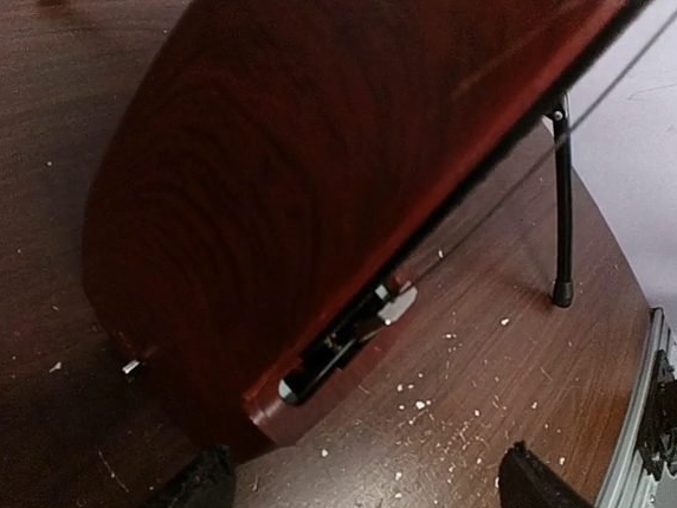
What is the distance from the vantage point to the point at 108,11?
0.664ft

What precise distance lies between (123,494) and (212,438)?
1.80 inches

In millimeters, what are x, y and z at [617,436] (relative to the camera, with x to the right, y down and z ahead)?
(261, 172, 283)

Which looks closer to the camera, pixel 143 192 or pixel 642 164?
pixel 143 192

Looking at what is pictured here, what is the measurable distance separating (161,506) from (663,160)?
26.06 inches

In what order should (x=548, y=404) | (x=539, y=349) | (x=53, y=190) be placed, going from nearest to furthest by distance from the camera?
(x=53, y=190), (x=548, y=404), (x=539, y=349)

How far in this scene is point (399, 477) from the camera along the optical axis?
0.17m

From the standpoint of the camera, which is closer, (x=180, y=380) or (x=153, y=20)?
(x=180, y=380)

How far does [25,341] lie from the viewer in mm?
118

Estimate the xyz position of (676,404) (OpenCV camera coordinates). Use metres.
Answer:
(0.396, 0.175, 0.326)

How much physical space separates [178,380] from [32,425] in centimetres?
6.7

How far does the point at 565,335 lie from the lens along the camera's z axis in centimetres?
29.7

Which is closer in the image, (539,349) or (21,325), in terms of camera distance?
(21,325)

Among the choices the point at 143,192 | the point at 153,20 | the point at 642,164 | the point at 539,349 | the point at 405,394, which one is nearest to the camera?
the point at 143,192

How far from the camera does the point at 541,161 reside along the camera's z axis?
1.421 ft

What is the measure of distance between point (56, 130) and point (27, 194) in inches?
1.51

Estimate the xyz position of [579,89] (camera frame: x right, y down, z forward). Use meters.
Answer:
(0.366, -0.258, 0.500)

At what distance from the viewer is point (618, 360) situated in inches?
13.33

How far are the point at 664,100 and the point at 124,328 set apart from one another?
660 millimetres

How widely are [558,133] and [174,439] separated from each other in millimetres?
299

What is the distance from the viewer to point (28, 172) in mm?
143

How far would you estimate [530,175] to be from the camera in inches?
15.47

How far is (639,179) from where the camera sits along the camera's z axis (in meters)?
0.47
